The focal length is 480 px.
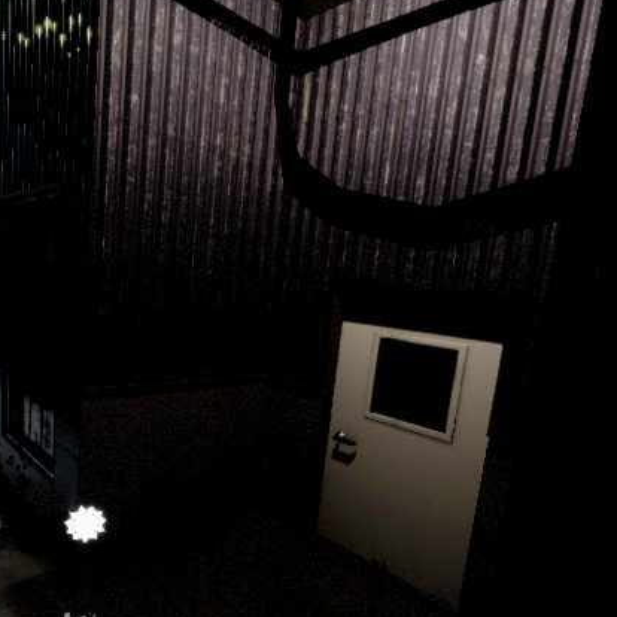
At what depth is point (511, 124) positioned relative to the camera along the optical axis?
11.8ft

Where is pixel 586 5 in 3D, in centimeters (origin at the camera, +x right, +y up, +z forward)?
(165, 180, 338)

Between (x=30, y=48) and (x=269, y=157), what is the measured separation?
7.51 feet

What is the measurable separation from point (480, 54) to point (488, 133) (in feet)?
1.85

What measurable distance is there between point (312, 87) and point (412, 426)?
323 cm

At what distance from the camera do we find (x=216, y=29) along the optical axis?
4.11 metres

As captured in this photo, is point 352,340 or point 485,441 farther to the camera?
point 352,340

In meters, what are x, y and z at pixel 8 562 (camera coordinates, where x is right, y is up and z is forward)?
(-2.48, -2.10, 3.45)

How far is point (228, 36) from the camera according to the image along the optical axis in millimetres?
4211

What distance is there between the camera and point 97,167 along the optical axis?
3405 millimetres

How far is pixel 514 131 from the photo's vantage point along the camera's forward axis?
3.58 m

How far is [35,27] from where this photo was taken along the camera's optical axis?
4135 millimetres

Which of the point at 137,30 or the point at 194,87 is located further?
the point at 194,87

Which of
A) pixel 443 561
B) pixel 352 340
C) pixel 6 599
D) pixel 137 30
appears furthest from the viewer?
pixel 352 340

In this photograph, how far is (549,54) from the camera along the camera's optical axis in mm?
3489

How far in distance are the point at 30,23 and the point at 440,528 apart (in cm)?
555

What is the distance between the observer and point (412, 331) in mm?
4138

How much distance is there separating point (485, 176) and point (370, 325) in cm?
146

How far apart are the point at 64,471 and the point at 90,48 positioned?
322 cm

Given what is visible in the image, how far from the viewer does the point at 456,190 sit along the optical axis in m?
3.81

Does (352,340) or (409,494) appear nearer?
(409,494)

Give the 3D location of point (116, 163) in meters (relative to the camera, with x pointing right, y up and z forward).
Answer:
(-1.43, 1.06, 3.52)

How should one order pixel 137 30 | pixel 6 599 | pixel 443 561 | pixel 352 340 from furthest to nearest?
pixel 352 340
pixel 443 561
pixel 137 30
pixel 6 599
